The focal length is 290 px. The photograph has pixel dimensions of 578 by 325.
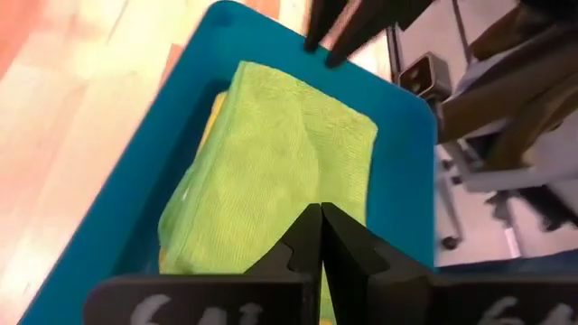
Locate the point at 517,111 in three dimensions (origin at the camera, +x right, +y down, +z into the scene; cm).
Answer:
(55.4, -13.2, 70.8)

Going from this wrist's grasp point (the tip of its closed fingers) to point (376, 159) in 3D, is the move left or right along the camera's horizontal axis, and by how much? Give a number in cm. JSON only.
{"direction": "right", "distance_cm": 5.8}

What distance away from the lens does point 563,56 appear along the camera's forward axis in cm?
61.3

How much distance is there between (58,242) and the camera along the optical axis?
0.165 metres

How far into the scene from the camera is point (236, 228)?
14.9 cm

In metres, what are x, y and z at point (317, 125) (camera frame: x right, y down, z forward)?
(0.016, -0.025, 0.185)

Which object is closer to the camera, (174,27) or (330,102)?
(330,102)

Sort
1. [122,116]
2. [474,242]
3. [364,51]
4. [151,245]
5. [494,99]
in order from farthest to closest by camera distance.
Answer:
[474,242] > [494,99] > [364,51] > [122,116] > [151,245]

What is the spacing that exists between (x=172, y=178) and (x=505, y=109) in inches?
32.35

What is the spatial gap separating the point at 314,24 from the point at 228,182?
0.103 meters

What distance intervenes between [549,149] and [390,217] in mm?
799

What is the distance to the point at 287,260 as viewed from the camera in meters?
0.063

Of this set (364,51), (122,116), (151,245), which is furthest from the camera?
(364,51)

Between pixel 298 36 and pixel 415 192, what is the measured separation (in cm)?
14.0

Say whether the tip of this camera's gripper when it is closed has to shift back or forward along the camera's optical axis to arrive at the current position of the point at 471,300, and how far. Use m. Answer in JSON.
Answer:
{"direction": "back", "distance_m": 0.075}

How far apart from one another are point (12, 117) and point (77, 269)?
4.73 inches

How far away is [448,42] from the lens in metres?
1.908

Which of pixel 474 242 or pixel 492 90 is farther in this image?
pixel 474 242

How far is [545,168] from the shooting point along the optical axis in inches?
29.93

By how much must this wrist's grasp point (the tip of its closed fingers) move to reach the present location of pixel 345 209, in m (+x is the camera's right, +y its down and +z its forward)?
(0.022, 0.008, 0.066)

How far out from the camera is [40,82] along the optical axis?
19.4 centimetres

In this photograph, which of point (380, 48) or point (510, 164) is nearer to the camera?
point (380, 48)

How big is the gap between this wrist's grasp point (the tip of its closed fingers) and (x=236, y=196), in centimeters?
5.9

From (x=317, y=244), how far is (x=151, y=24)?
0.255 metres

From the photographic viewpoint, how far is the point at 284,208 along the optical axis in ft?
0.536

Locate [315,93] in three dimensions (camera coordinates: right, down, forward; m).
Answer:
(0.016, -0.047, 0.193)

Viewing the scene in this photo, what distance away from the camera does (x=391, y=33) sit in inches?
14.59
